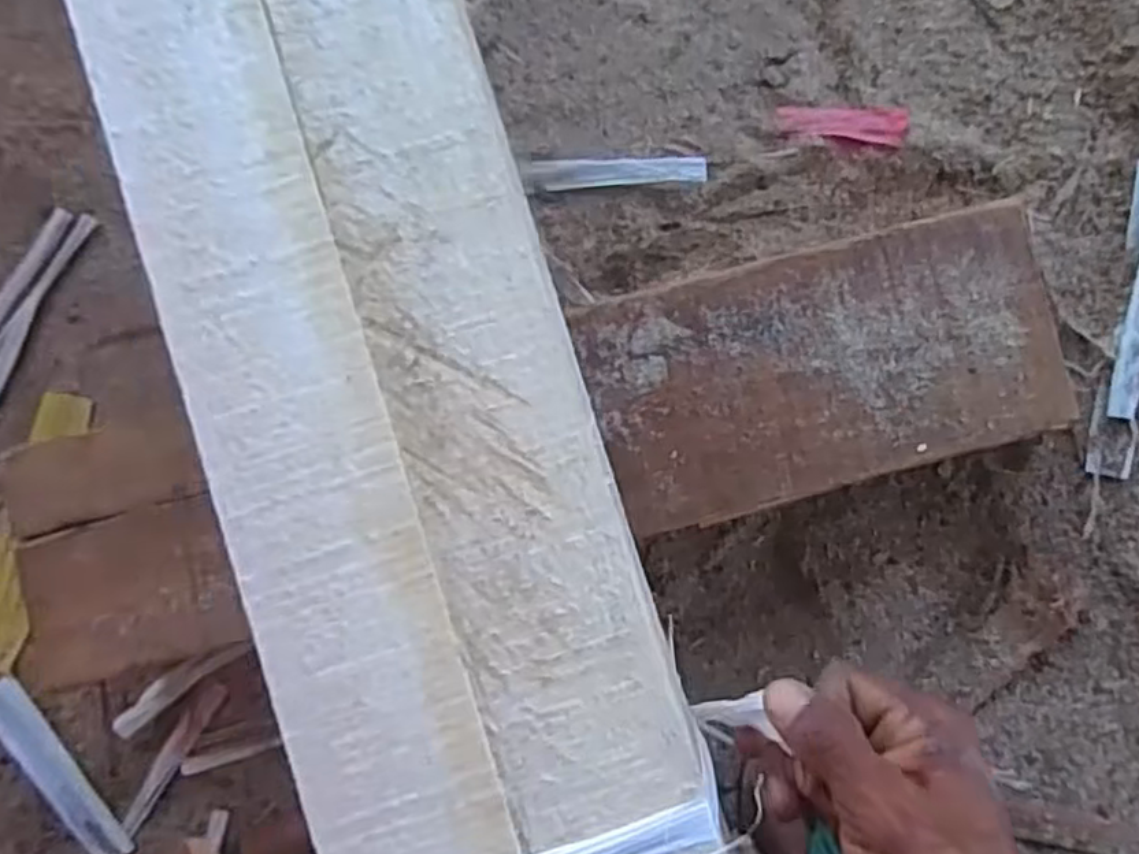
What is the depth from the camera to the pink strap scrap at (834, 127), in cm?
54.4
